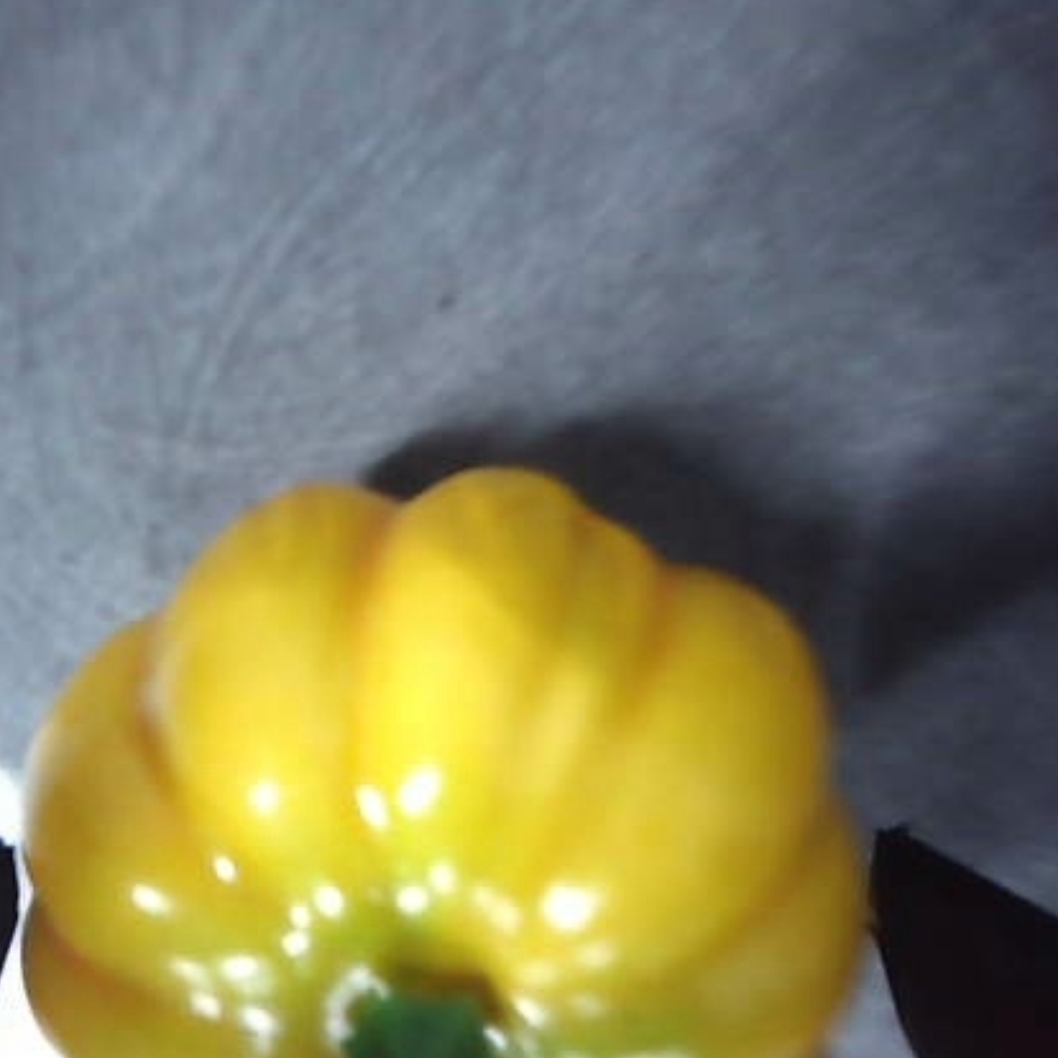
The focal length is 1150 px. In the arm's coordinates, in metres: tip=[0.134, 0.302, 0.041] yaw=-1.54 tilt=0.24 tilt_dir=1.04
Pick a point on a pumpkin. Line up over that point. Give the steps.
Pumpkin: at (433, 829)
Spot straight below the gripper: (451, 873)
Gap right in the image ≈ 0.005 m
Gap up in the image ≈ 0.020 m
Image right, in the arm's axes = (cos(yaw), sin(yaw)) = (cos(-1.54), sin(-1.54)) = (0.031, -1.000)
Image up, in the arm's axes = (-sin(yaw), cos(yaw)) = (1.000, 0.031)
Move = gap right · image right + gap up · image up = 0.005 · (0.031, -1.000) + 0.020 · (1.000, 0.031) = (0.020, -0.004) m
Target = tip + move = (0.134, 0.302) + (0.020, -0.004) = (0.154, 0.298) m
Distance to move = √(0.020² + (-0.004)²) = 0.02040 m
Lined up already (within 0.02 m)? 0.02040 ≥ 0.02, so no
